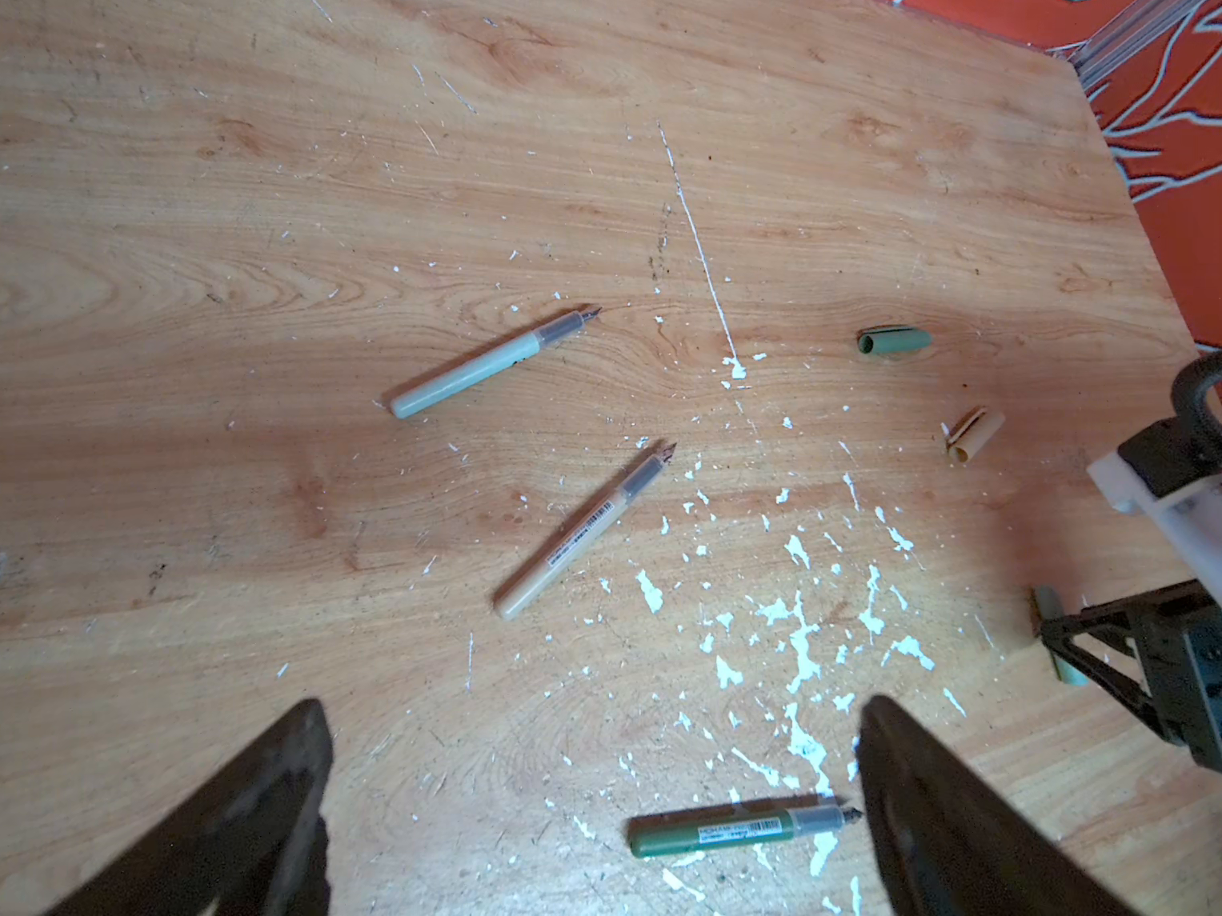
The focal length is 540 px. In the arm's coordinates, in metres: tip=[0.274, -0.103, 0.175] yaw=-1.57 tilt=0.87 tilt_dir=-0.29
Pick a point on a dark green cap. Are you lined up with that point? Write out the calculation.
Dark green cap: at (893, 342)
Where the gripper would land, going straight down: (469, 670)
Error right in the picture ≈ 0.278 m
Error up in the picture ≈ 0.189 m
Picture right, in the arm's axes = (cos(yaw), sin(yaw)) = (cos(-1.57), sin(-1.57)) = (0.001, -1.000)
Picture up, in the arm's axes = (-sin(yaw), cos(yaw)) = (1.000, 0.001)
Move = error right · picture right + error up · picture up = 0.278 · (0.001, -1.000) + 0.189 · (1.000, 0.001) = (0.189, -0.278) m
Target = tip + move = (0.274, -0.103) + (0.189, -0.278) = (0.463, -0.381) m
Length of the move = √(0.189² + (-0.278)²) = 0.336 m
Lined up (within 0.02 m)? 0.336 ≥ 0.02, so no
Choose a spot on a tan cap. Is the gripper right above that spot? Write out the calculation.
Tan cap: at (973, 437)
Where the gripper would land, going straight down: (469, 670)
Error right in the picture ≈ 0.337 m
Error up in the picture ≈ 0.130 m
Picture right, in the arm's axes = (cos(yaw), sin(yaw)) = (cos(-1.57), sin(-1.57)) = (0.001, -1.000)
Picture up, in the arm's axes = (-sin(yaw), cos(yaw)) = (1.000, 0.001)
Move = error right · picture right + error up · picture up = 0.337 · (0.001, -1.000) + 0.130 · (1.000, 0.001) = (0.130, -0.337) m
Target = tip + move = (0.274, -0.103) + (0.130, -0.337) = (0.404, -0.440) m
Length of the move = √(0.130² + (-0.337)²) = 0.361 m
Lined up (within 0.02 m)? 0.361 ≥ 0.02, so no
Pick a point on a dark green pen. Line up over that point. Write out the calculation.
Dark green pen: at (741, 829)
Where the gripper would land, going straight down: (469, 670)
Error right in the picture ≈ 0.127 m
Error up in the picture ≈ -0.066 m
Picture right, in the arm's axes = (cos(yaw), sin(yaw)) = (cos(-1.57), sin(-1.57)) = (0.001, -1.000)
Picture up, in the arm's axes = (-sin(yaw), cos(yaw)) = (1.000, 0.001)
Move = error right · picture right + error up · picture up = 0.127 · (0.001, -1.000) + (-0.066) · (1.000, 0.001) = (-0.066, -0.127) m
Target = tip + move = (0.274, -0.103) + (-0.066, -0.127) = (0.208, -0.230) m
Length of the move = √((-0.066)² + (-0.127)²) = 0.143 m
Already lined up (within 0.02 m)? 0.143 ≥ 0.02, so no
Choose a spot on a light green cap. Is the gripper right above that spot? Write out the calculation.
Light green cap: at (1047, 601)
Where the gripper would land, going straight down: (469, 670)
Error right in the picture ≈ 0.381 m
Error up in the picture ≈ 0.028 m
Picture right, in the arm's axes = (cos(yaw), sin(yaw)) = (cos(-1.57), sin(-1.57)) = (0.001, -1.000)
Picture up, in the arm's axes = (-sin(yaw), cos(yaw)) = (1.000, 0.001)
Move = error right · picture right + error up · picture up = 0.381 · (0.001, -1.000) + 0.028 · (1.000, 0.001) = (0.028, -0.381) m
Target = tip + move = (0.274, -0.103) + (0.028, -0.381) = (0.302, -0.484) m
Length of the move = √(0.028² + (-0.381)²) = 0.382 m
Lined up (within 0.02 m)? 0.382 ≥ 0.02, so no
